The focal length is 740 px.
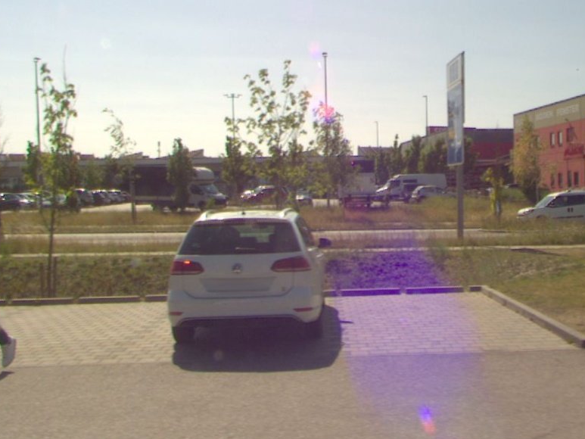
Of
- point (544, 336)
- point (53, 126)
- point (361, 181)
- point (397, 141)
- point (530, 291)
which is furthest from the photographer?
point (397, 141)

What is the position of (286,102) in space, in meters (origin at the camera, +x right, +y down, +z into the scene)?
(-0.12, -2.55, 17.00)

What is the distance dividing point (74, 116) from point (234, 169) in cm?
4959

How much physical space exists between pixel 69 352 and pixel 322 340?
2.77 m

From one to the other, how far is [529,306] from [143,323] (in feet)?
17.8

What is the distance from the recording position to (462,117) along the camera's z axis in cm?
2386

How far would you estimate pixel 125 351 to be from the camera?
8365mm

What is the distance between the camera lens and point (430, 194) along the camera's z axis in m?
61.5

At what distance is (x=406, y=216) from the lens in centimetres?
4463

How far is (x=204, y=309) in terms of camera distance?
780cm

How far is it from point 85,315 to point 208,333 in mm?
2941

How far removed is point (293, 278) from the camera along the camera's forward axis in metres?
7.85

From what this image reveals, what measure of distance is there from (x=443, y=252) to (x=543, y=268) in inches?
189

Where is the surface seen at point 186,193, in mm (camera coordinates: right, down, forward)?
(-7297, -1785, 52938)

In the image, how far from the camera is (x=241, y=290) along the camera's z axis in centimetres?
784

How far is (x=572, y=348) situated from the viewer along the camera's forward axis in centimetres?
758

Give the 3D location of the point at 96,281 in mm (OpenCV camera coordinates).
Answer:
(-5000, 1547, 19804)

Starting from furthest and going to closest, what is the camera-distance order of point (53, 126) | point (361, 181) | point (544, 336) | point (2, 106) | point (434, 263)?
point (361, 181), point (2, 106), point (434, 263), point (53, 126), point (544, 336)

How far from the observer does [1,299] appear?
7.35m

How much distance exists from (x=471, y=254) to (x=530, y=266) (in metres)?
3.57

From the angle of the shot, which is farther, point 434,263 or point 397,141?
point 397,141

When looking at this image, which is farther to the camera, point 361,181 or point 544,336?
point 361,181

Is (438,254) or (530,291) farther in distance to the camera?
(438,254)
